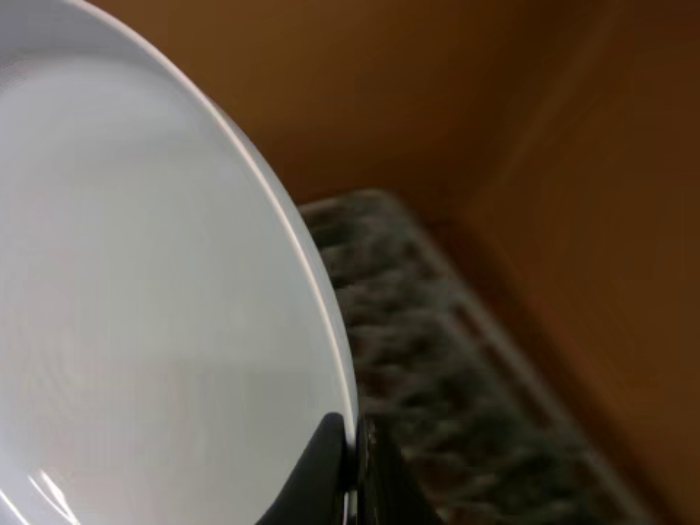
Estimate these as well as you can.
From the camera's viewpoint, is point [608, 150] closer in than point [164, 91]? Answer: Nope.
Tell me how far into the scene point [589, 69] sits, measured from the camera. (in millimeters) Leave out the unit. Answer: 513
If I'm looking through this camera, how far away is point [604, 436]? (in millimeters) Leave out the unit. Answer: 563
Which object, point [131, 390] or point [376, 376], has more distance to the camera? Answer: point [376, 376]
